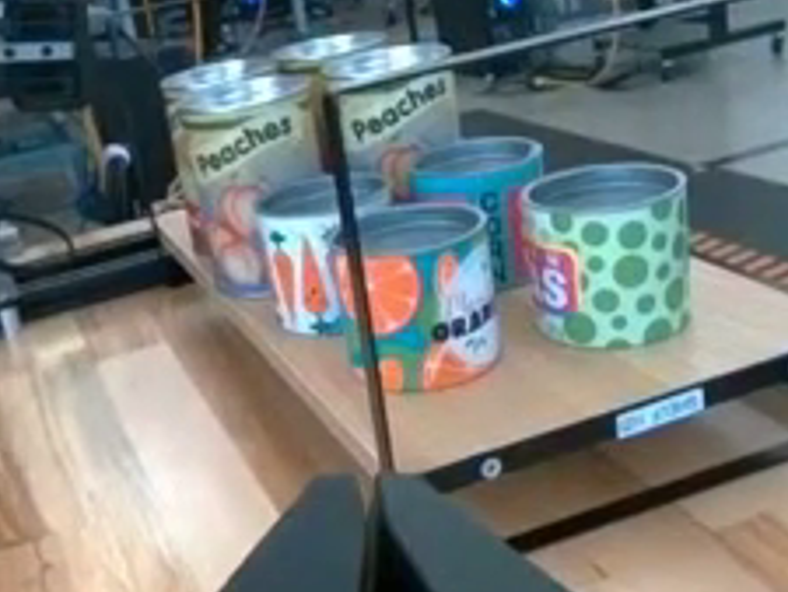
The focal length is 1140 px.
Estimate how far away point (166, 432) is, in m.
0.559
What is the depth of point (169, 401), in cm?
59.4
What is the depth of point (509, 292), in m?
0.527
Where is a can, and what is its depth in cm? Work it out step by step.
Pixel: (611, 239)
Endpoints: (530, 255), (688, 255)
Size in the image = 688 - 530 = 158 px
Actual size ≈ 6.1 cm
Depth = focal length · actual size / size in the image = 1140 · 6.1 / 158 = 44.0 cm
